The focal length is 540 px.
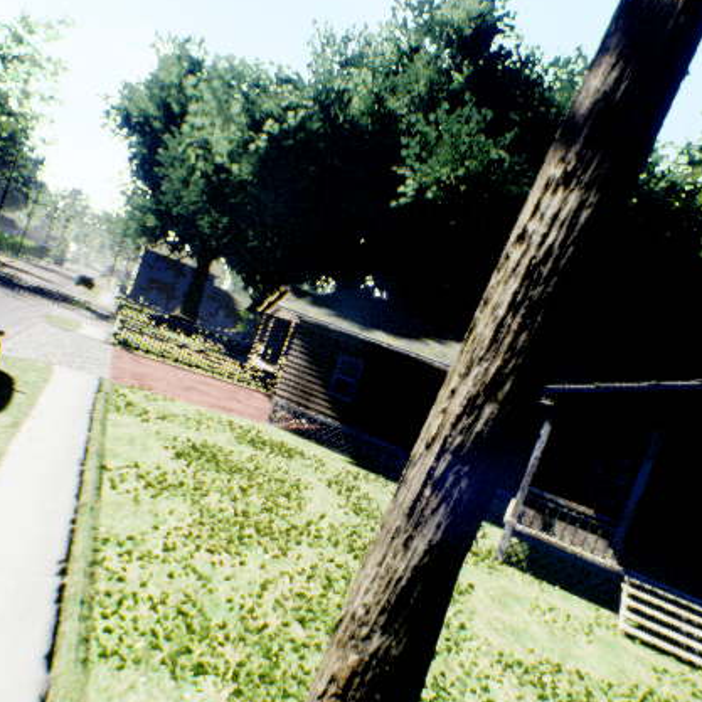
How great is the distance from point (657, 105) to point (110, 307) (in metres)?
58.5

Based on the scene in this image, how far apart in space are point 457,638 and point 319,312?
47.1 ft

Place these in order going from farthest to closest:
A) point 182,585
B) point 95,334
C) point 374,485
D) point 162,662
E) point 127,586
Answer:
point 95,334, point 374,485, point 182,585, point 127,586, point 162,662

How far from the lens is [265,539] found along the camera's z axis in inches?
376

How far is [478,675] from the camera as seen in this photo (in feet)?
23.0

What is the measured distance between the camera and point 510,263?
2.64 m

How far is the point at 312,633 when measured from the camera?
264 inches

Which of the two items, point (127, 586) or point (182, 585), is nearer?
point (127, 586)

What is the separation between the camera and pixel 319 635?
22.3ft

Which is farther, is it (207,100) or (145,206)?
(145,206)

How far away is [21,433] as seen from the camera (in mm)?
10608

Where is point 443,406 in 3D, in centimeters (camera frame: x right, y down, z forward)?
(47, 29, 266)

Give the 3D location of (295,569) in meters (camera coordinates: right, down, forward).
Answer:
(-0.88, 3.61, 8.67)

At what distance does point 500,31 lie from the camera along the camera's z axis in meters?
24.5

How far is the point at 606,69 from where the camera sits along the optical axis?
2573 mm

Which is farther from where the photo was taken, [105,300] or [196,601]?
[105,300]

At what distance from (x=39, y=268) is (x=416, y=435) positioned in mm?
81744

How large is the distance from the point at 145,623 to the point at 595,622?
9372 millimetres

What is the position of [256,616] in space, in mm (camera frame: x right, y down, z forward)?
(-1188, 3425, 6775)

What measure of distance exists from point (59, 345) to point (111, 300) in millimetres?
48170

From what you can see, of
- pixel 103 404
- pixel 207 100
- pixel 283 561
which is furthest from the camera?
pixel 207 100

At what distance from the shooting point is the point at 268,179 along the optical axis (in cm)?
2459

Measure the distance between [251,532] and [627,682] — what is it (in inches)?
276
